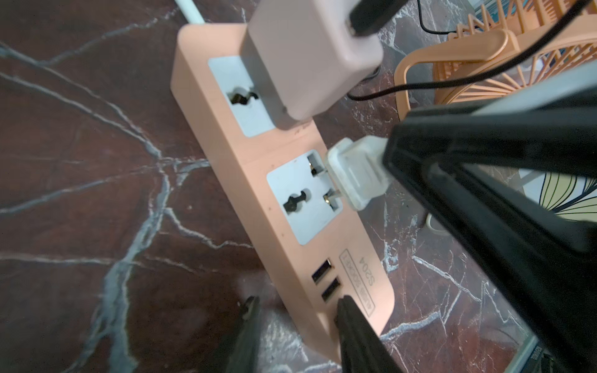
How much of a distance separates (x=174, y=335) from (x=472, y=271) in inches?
12.26

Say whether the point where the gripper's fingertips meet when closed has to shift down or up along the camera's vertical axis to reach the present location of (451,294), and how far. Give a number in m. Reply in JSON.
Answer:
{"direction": "down", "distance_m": 0.054}

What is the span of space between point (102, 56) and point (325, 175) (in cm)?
11.2

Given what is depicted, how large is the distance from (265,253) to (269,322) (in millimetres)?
36

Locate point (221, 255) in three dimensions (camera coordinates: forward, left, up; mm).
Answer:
(102, 37, -32)

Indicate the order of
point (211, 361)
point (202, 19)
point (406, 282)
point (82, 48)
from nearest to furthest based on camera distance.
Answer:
point (211, 361) → point (82, 48) → point (202, 19) → point (406, 282)

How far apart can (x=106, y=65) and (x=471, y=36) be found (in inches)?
10.00

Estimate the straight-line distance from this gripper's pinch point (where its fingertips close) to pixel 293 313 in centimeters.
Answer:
1.8

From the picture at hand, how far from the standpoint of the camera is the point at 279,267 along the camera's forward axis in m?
0.10

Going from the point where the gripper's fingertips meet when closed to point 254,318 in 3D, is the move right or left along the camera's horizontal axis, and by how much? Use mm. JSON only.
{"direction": "left", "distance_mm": 17}

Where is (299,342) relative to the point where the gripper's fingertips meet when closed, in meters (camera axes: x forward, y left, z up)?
(0.019, -0.001, -0.030)

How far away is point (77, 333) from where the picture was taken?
2.82 inches

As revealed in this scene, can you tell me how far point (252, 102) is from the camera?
0.09m

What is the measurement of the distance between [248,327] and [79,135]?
0.310 ft

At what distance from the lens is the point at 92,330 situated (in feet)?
0.24

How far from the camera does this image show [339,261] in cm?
10.2

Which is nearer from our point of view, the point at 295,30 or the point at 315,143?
the point at 295,30

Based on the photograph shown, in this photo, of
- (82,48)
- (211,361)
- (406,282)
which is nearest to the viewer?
(211,361)

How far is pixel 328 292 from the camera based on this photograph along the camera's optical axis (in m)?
0.10

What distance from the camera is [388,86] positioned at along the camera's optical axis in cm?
22.7

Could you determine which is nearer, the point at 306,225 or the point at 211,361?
the point at 211,361

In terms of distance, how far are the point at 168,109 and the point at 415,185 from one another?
0.11 m

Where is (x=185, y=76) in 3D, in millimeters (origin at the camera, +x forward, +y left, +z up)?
(85, 45, 42)

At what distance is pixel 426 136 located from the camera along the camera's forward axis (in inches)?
2.29

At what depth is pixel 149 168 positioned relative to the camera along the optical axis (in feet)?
0.30

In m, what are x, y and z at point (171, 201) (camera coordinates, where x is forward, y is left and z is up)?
(0.095, 0.057, -0.007)

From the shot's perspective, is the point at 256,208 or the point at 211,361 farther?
the point at 256,208
